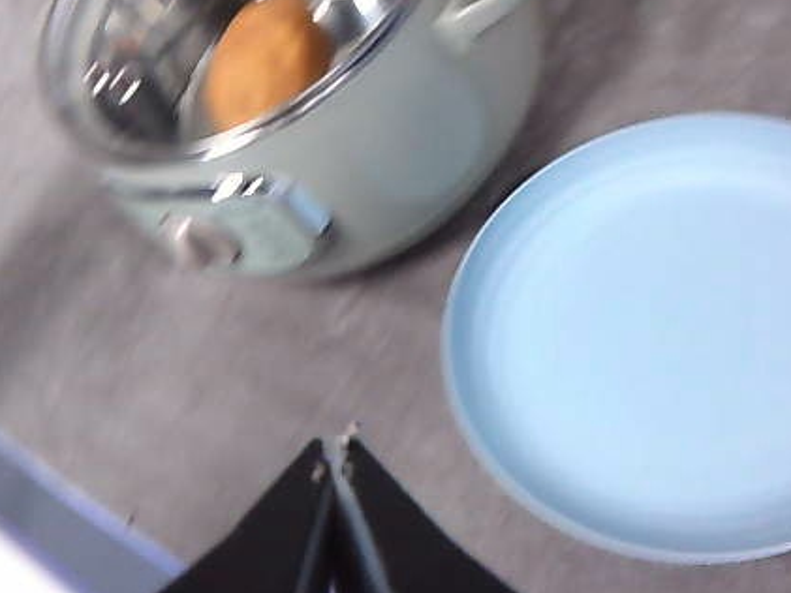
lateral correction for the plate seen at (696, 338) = right
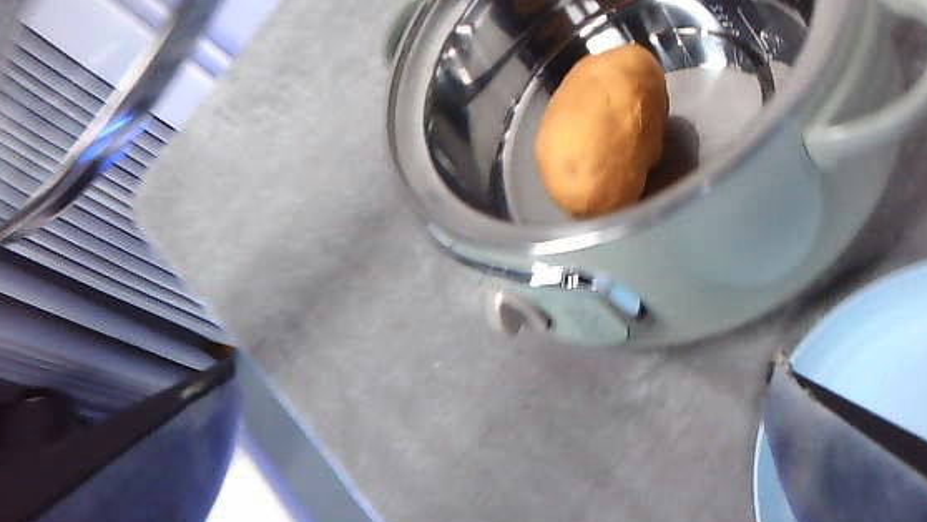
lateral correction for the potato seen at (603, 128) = right
